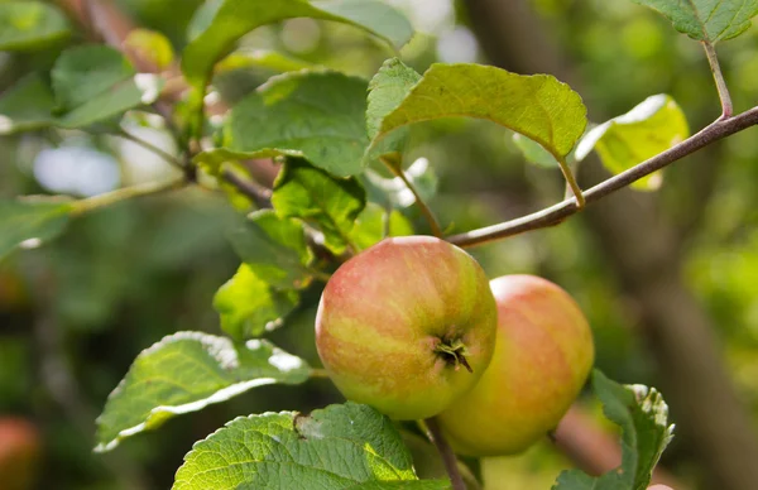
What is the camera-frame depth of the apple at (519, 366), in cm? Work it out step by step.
Edges: (546, 279), (479, 456)
Physical size across the line of sight ≈ 6.5 cm
Size in pixels = √((546 − 479)² + (456 − 279)²) = 189 px
Focal length ≈ 2210 px
Distance = focal length × physical size / size in pixels = 2210 × 6.5 / 189 = 76.0 cm
